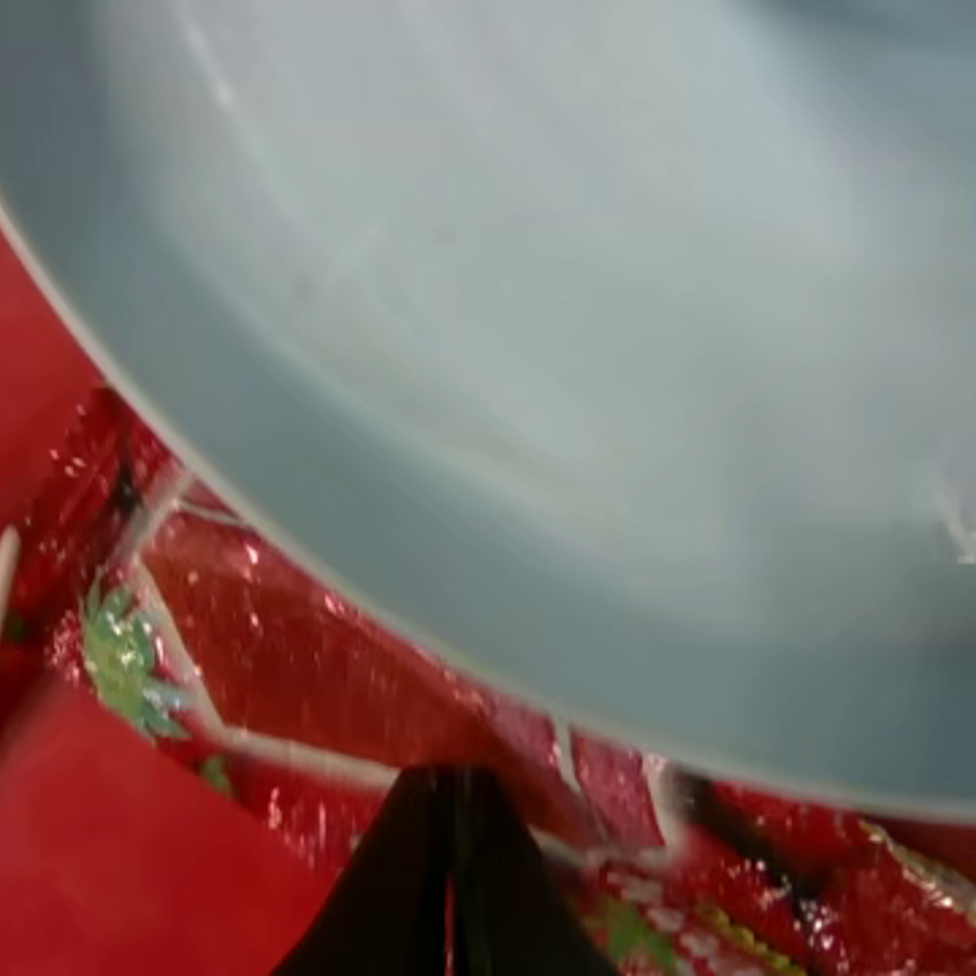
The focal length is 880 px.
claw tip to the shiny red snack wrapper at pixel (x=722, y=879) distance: 3 cm
